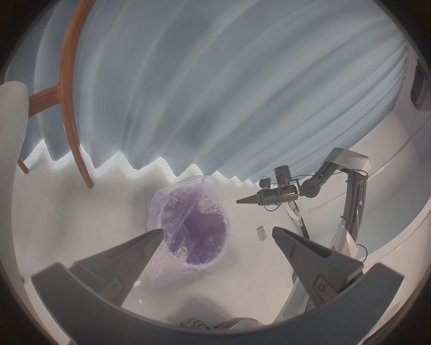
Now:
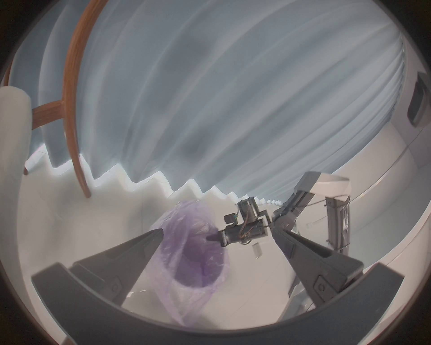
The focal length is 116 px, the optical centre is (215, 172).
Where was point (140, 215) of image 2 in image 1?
[144, 202]
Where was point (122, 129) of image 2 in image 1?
[120, 115]
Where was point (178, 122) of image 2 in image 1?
[178, 104]
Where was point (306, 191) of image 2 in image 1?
moved
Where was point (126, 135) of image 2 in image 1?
[125, 122]
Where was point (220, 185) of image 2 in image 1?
[223, 169]
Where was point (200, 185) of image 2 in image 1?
[203, 170]
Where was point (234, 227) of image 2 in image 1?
moved
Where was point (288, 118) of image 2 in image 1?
[290, 99]
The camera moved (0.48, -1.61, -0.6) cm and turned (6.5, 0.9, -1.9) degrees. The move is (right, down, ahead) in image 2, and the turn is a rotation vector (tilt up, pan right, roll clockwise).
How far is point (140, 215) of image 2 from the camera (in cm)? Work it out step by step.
Same point in image 1: (144, 202)
Lens distortion: too large to triangulate
Estimated depth ≈ 42.7 cm
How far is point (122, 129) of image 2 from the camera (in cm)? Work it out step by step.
Same point in image 1: (120, 115)
Lens distortion: too large to triangulate
Estimated depth ≈ 30.0 cm
